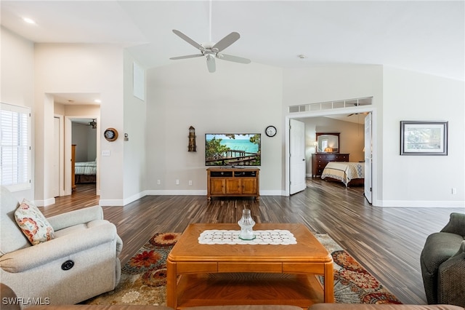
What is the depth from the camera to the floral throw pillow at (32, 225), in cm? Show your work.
Edge pixels: (22, 199), (51, 239)
True size across the view ≈ 36.4 cm
Size in pixels = √((51 - 22)² + (239 - 199)²) = 49 px
Focal length ≈ 220 px
Depth = focal length × true size / size in pixels = 220 × 36.4 / 49 = 163.4 cm
